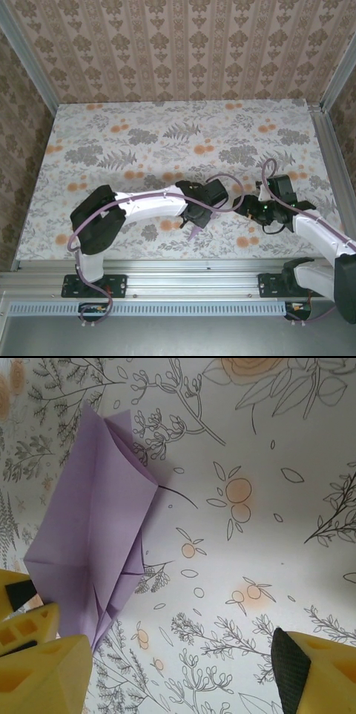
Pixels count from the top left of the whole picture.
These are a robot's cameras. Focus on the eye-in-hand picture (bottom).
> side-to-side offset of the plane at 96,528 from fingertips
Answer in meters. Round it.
left 0.06
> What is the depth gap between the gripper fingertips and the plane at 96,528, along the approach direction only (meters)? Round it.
0.11
